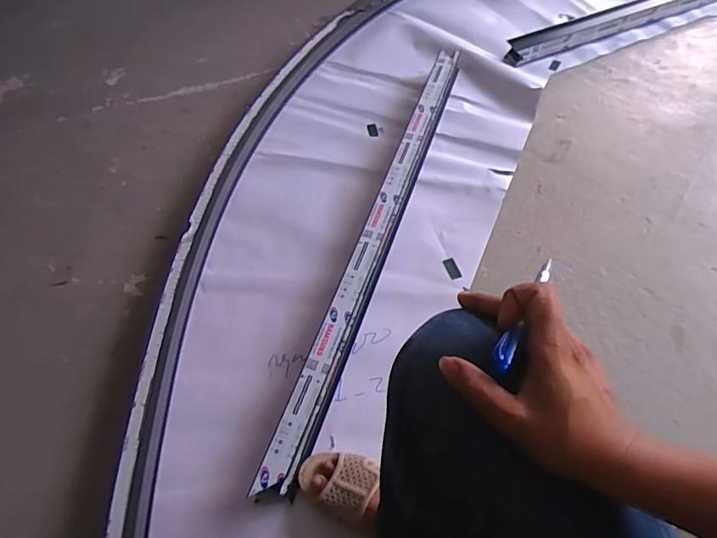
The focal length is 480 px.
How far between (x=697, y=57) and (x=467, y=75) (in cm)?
67.9

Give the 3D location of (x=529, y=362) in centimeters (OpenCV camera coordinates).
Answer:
(11.8, 6.4, 33.1)

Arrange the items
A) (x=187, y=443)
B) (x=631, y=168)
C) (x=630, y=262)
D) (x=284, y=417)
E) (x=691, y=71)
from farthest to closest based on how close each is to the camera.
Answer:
(x=691, y=71) > (x=631, y=168) > (x=630, y=262) > (x=187, y=443) > (x=284, y=417)

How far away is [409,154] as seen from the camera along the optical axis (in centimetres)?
114.1

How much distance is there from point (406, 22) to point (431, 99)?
1.458 feet

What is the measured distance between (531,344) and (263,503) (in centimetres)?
63.3

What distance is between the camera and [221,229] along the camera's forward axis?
1123 mm

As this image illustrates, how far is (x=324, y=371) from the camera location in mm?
861

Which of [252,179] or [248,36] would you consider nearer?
[252,179]

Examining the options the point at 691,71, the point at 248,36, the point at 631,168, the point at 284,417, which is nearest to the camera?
the point at 284,417

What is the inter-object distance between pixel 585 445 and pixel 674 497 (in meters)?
0.057

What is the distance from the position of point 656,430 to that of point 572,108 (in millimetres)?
849

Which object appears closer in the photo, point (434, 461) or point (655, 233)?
point (434, 461)

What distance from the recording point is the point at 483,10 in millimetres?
1600

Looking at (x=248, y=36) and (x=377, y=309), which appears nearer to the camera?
(x=377, y=309)

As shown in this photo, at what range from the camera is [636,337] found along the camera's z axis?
923 millimetres

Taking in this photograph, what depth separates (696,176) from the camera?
44.47 inches

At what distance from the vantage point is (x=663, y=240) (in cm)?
103.7

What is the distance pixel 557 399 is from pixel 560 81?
1295 millimetres

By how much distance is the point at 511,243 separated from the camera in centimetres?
104.8

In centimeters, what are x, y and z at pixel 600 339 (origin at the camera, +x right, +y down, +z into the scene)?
(46.9, 13.7, 93.2)

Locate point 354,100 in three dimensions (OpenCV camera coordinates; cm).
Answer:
(-1.3, -48.3, 137.9)

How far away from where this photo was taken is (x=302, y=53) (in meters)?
1.447
